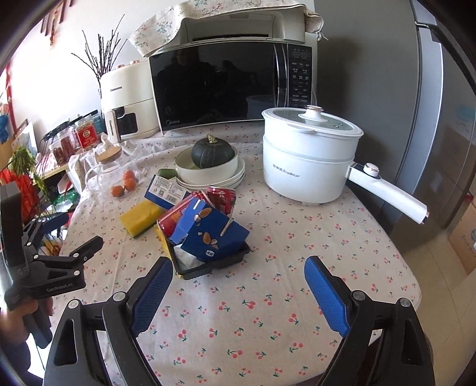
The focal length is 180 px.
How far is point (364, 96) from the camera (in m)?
0.385
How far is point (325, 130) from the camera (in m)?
0.264
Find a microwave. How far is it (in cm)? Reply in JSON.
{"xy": [222, 81], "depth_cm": 39.7}
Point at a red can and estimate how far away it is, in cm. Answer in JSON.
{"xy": [223, 197], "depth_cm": 28.2}
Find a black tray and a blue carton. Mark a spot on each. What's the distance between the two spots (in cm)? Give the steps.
Black tray: at (189, 274), depth: about 23.3 cm
Blue carton: at (200, 225), depth: about 23.2 cm
Gap in the image plane: about 7.0 cm
Depth gap = 23.3 - 23.2 = 0.1 cm
Straight-line distance = sqrt(gap in the image plane^2 + depth gap^2) = sqrt(7.0^2 + 0.1^2) = 7.0 cm
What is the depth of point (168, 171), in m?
0.393
